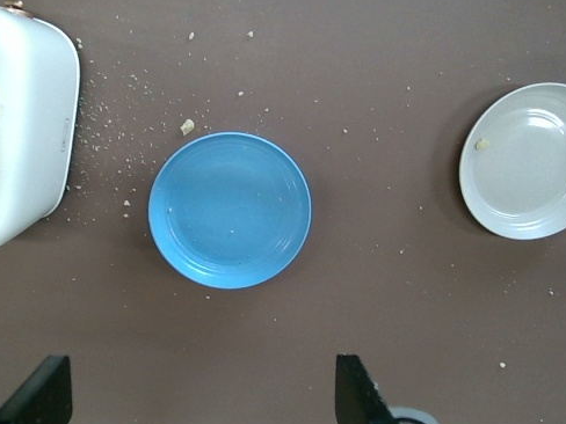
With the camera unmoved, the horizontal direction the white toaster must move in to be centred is right.
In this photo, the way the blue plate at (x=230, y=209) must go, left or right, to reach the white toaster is left.
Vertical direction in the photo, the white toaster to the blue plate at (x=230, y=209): down.
